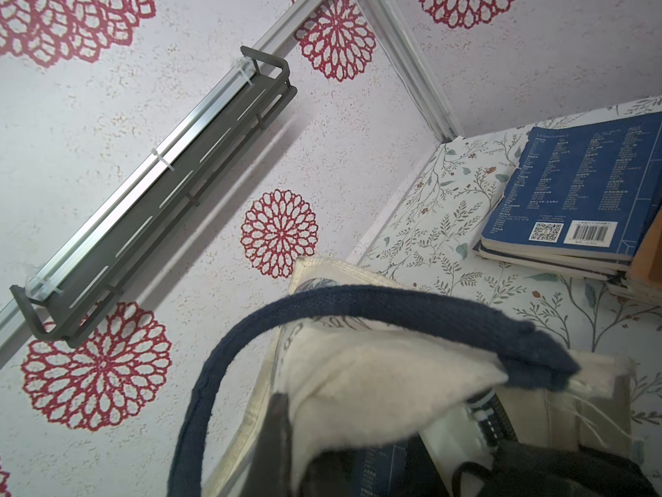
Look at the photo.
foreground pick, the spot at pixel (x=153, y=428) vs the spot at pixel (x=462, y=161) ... spot at pixel (x=153, y=428)
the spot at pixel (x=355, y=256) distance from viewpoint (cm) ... 66.9
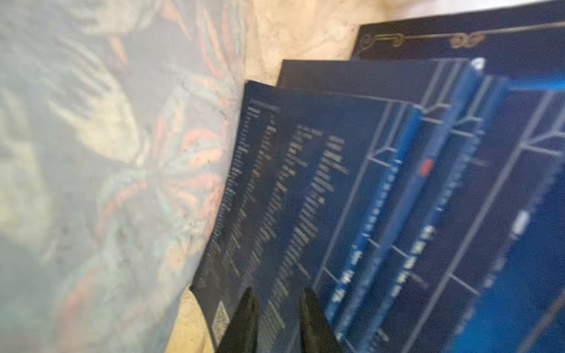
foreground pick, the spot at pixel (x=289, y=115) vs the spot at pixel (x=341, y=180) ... spot at pixel (x=341, y=180)
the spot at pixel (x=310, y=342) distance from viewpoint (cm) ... 6.8
